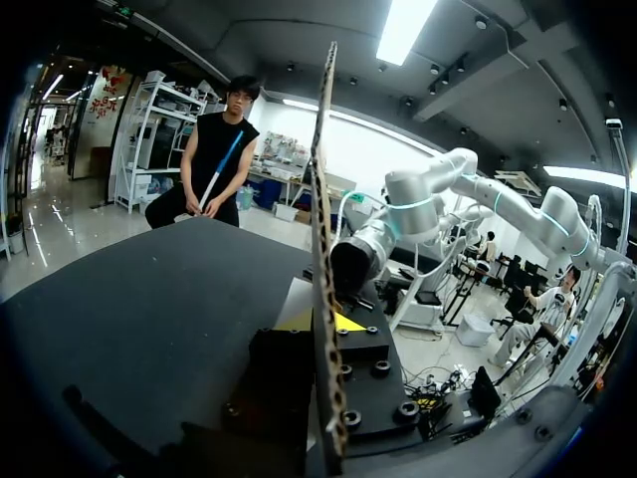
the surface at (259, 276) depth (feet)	1.6
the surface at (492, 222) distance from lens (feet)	14.3
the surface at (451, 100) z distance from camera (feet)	7.7
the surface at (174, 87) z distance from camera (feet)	6.3
